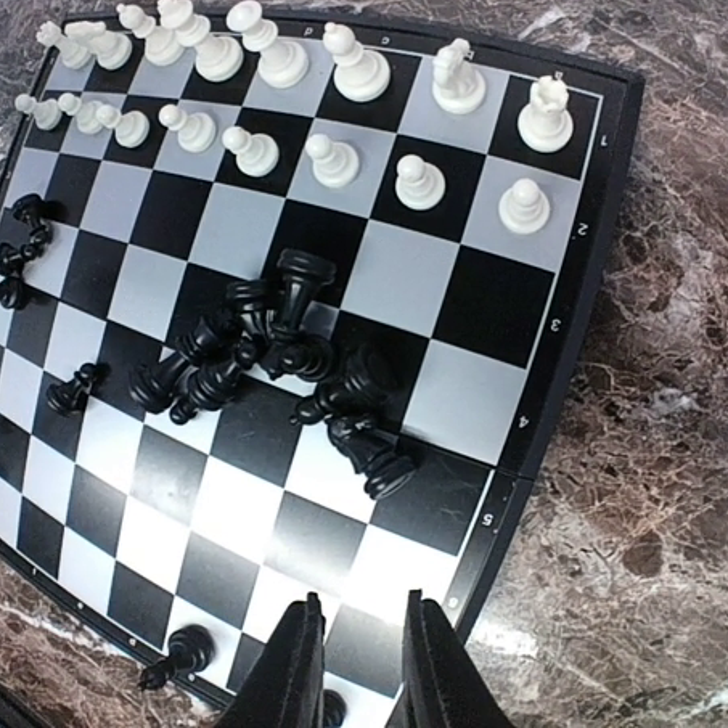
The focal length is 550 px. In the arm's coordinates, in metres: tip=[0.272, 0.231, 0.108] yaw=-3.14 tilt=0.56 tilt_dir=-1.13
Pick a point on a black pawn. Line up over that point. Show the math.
Black pawn: at (192, 648)
Spot straight below the gripper: (428, 516)
Offset right in the image: about -0.089 m
Offset up in the image: about -0.062 m
Image right, in the arm's axes = (cos(yaw), sin(yaw)) = (cos(-3.14), sin(-3.14)) = (-1.000, -0.002)
Image up, in the arm's axes = (-sin(yaw), cos(yaw)) = (0.002, -1.000)
Move = offset right * image right + offset up * image up = -0.089 * (-1.000, -0.002) + (-0.062) * (0.002, -1.000) = (0.089, 0.062) m
Target = tip + move = (0.272, 0.231) + (0.089, 0.062) = (0.361, 0.293) m
Length of the move = sqrt(0.089^2 + 0.062^2) = 0.108 m
Lined up already (within 0.02 m)? 0.108 >= 0.02, so no
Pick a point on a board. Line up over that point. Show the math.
Board: at (156, 526)
Spot straight below the gripper: (428, 516)
Offset right in the image: about -0.106 m
Offset up in the image: about -0.015 m
Image right, in the arm's axes = (cos(yaw), sin(yaw)) = (cos(-3.14), sin(-3.14)) = (-1.000, -0.002)
Image up, in the arm's axes = (-sin(yaw), cos(yaw)) = (0.002, -1.000)
Move = offset right * image right + offset up * image up = -0.106 * (-1.000, -0.002) + (-0.015) * (0.002, -1.000) = (0.106, 0.015) m
Target = tip + move = (0.272, 0.231) + (0.106, 0.015) = (0.378, 0.246) m
Length of the move = sqrt(0.106^2 + 0.015^2) = 0.107 m
Lined up already (within 0.02 m)? 0.107 >= 0.02, so no
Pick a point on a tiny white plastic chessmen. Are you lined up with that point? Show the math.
Tiny white plastic chessmen: at (524, 209)
Spot straight below the gripper: (428, 516)
Offset right in the image: about 0.032 m
Offset up in the image: about 0.094 m
Image right, in the arm's axes = (cos(yaw), sin(yaw)) = (cos(-3.14), sin(-3.14)) = (-1.000, -0.002)
Image up, in the arm's axes = (-sin(yaw), cos(yaw)) = (0.002, -1.000)
Move = offset right * image right + offset up * image up = 0.032 * (-1.000, -0.002) + 0.094 * (0.002, -1.000) = (-0.032, -0.094) m
Target = tip + move = (0.272, 0.231) + (-0.032, -0.094) = (0.240, 0.137) m
Length of the move = sqrt((-0.032)^2 + (-0.094)^2) = 0.099 m
Lined up (within 0.02 m)? 0.099 >= 0.02, so no
